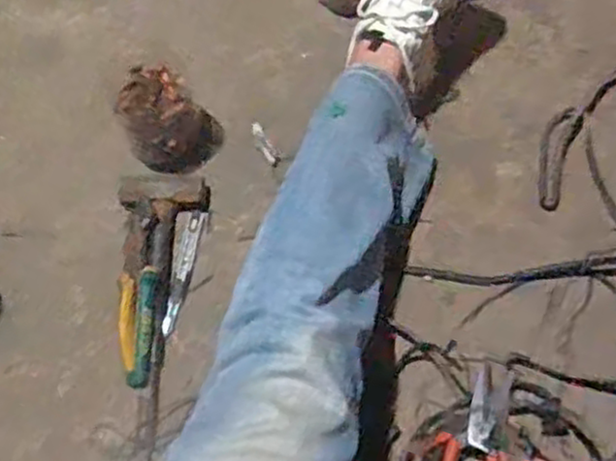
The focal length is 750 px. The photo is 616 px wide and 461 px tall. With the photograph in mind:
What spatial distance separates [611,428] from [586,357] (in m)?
0.08

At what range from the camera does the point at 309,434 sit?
584 millimetres

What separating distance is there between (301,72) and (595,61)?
362mm

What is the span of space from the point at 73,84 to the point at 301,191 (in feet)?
1.26

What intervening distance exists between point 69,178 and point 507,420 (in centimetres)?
57.6

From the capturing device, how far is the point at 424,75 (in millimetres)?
854

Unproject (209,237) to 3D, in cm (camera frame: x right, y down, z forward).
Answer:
(-11.6, 0.9, 87.3)

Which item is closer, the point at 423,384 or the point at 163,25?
the point at 423,384

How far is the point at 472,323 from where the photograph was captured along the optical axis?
33.09 inches

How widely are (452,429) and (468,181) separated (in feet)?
0.95

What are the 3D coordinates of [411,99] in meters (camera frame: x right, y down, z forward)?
(0.116, -0.147, 0.845)

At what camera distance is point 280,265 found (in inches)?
27.03

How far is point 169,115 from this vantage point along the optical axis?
0.85 m

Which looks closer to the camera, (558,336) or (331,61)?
(558,336)

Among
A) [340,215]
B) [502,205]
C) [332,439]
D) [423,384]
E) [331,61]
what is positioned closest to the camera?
[332,439]

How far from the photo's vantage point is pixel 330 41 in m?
0.97

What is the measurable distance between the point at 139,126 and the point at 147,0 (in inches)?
9.13

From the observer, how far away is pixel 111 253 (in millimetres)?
865

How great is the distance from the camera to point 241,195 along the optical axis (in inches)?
35.14

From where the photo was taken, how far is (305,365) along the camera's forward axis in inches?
23.68

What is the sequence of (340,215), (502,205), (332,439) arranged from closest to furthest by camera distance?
1. (332,439)
2. (340,215)
3. (502,205)

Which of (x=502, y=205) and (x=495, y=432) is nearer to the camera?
(x=495, y=432)

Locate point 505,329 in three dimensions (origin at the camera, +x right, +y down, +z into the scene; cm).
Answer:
(22.0, 11.0, 83.1)
